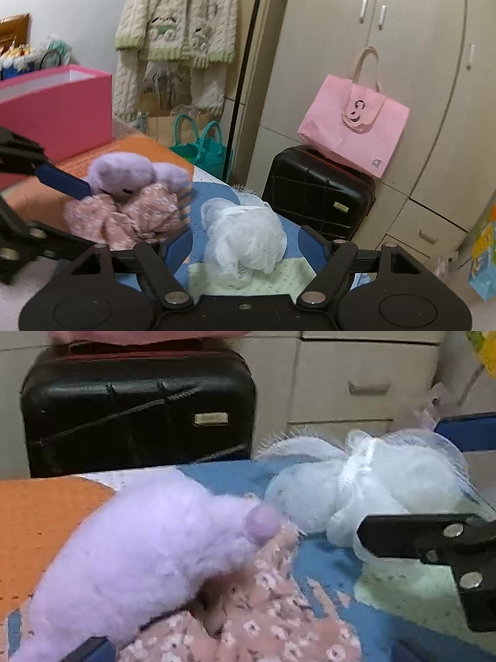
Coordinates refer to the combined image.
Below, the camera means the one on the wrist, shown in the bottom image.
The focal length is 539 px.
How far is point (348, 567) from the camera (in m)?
0.244
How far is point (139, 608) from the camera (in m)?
0.155
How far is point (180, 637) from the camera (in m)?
0.159
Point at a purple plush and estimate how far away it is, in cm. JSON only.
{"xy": [140, 566], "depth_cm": 15.3}
